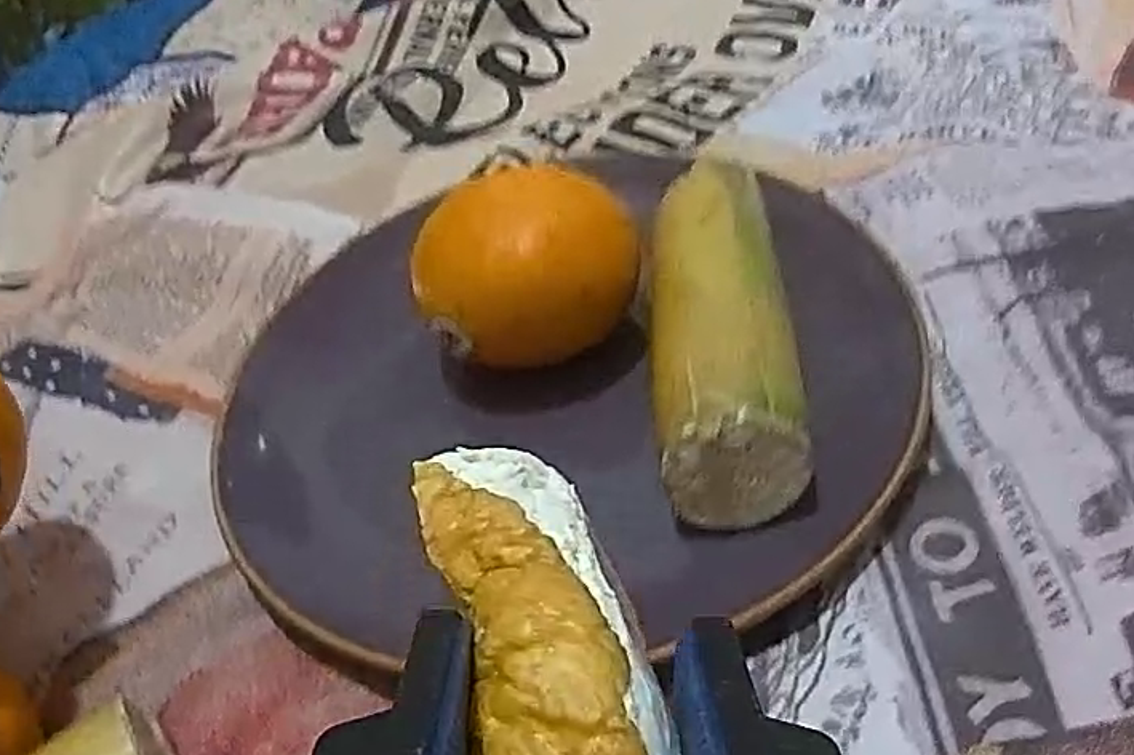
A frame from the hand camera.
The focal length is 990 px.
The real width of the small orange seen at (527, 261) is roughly 6.2 centimetres.
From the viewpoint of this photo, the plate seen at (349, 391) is 28.3 centimetres away.
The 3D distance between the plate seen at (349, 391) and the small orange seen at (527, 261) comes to 6.9 centimetres.
